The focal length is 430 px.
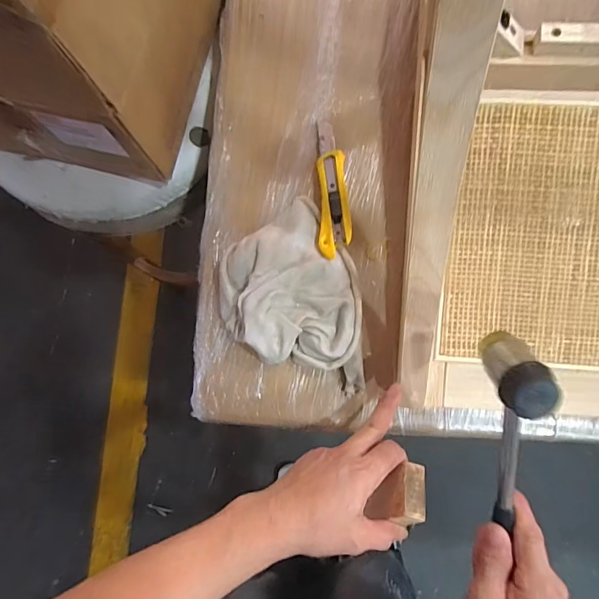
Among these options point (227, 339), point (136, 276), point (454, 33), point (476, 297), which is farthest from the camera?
point (136, 276)

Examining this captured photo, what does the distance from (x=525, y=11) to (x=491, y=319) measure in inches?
15.44

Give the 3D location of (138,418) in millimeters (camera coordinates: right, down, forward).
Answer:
(-480, 358, 1277)

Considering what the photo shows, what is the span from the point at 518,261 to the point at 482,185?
89mm

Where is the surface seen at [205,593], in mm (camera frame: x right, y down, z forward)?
(-70, 219, 306)

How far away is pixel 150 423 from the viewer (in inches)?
50.08

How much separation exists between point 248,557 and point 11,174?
0.66 metres

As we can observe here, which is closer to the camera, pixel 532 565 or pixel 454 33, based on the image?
pixel 454 33

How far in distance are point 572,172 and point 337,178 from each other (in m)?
0.25

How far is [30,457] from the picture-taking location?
4.361ft

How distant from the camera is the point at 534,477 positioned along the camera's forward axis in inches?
45.04

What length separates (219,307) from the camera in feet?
1.69

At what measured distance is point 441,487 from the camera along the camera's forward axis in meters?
1.03

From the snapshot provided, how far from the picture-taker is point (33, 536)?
1.27m

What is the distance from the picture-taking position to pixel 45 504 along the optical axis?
4.283 feet

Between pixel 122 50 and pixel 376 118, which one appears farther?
pixel 376 118

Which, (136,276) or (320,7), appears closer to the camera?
(320,7)

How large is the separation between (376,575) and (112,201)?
2.257ft

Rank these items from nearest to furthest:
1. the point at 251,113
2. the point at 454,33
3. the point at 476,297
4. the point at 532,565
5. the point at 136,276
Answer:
the point at 454,33
the point at 532,565
the point at 476,297
the point at 251,113
the point at 136,276

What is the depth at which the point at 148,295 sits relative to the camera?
1.35 meters

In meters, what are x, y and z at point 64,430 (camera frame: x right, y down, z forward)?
(-0.745, 0.421, 1.363)

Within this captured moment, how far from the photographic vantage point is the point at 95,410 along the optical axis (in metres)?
1.38

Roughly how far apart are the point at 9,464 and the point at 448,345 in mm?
1430
